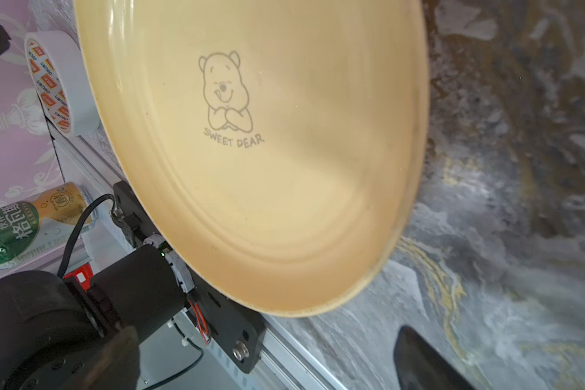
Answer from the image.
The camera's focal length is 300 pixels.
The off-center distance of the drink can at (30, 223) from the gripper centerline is 27 centimeters left.
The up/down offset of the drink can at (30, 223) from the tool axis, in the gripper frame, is 11 centimeters down.
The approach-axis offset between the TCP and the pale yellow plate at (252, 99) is 8 centimeters.
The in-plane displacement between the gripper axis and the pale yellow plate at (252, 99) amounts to 1 centimeter left and 6 centimeters up.
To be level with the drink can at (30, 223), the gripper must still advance 22 centimeters.
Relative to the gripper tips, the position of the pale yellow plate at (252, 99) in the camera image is higher.
